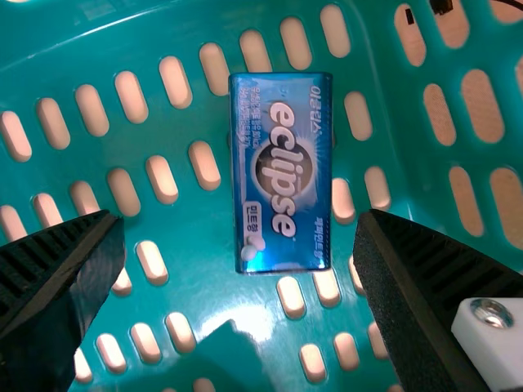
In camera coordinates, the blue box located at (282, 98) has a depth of 112 millimetres.
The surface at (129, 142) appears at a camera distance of 140 millimetres.
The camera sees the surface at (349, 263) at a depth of 151 millimetres.
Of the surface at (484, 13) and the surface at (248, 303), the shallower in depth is the surface at (484, 13).
